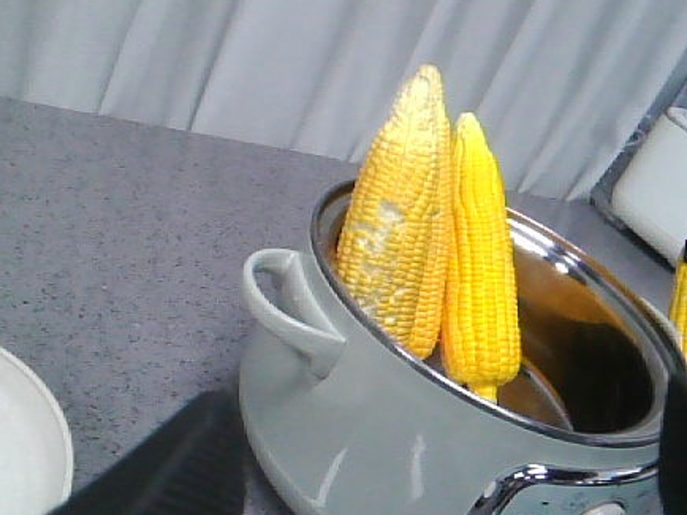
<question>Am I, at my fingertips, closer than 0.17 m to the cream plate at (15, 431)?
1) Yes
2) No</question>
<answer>2</answer>
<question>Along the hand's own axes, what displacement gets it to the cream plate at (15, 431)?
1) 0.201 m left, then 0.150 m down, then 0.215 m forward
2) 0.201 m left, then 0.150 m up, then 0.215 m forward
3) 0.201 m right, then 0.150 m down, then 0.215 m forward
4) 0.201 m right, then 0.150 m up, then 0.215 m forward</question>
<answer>1</answer>
